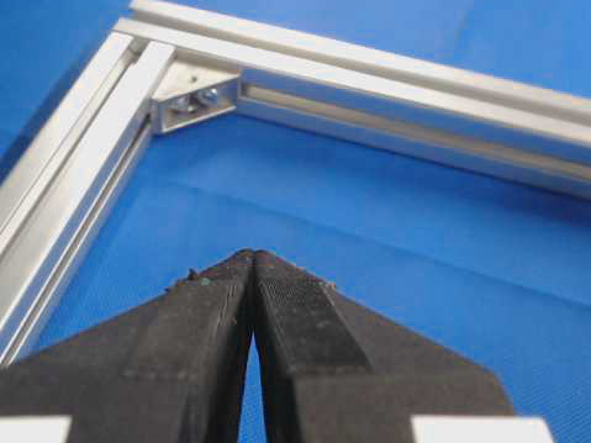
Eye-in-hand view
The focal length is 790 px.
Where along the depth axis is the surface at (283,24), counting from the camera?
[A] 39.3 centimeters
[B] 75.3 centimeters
A
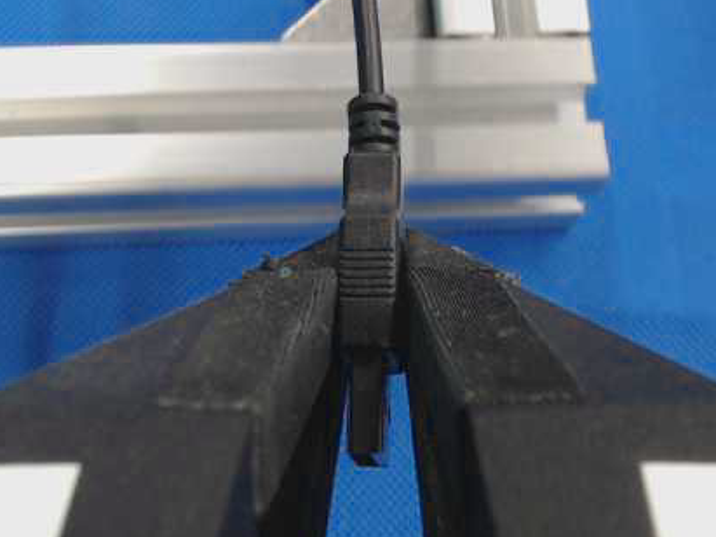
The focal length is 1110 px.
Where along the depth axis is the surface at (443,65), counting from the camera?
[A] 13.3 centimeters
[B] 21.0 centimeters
B
